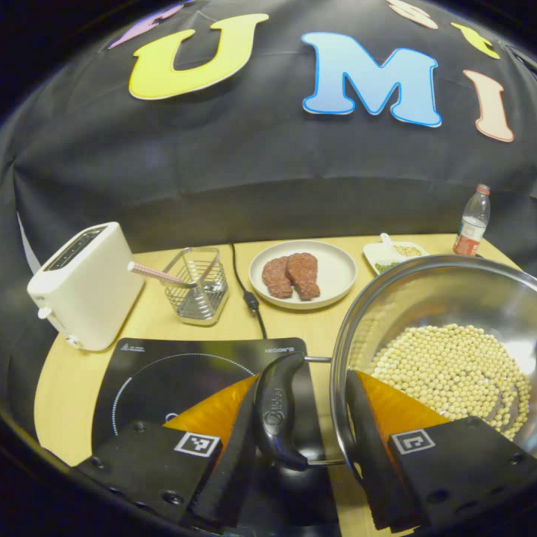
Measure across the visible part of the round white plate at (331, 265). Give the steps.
Actual size: about 22.3 cm
Edges: (248, 275), (356, 275)
Size in pixels = 356 - 248 = 108 px
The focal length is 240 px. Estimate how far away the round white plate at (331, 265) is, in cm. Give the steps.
Depth = focal length * actual size / size in pixels = 240 * 22.3 / 108 = 49.6 cm
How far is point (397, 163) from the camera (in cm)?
52.1
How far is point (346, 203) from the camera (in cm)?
58.1
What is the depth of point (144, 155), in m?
0.42
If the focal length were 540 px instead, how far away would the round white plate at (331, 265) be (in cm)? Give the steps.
Depth = focal length * actual size / size in pixels = 540 * 22.3 / 108 = 111.5 cm
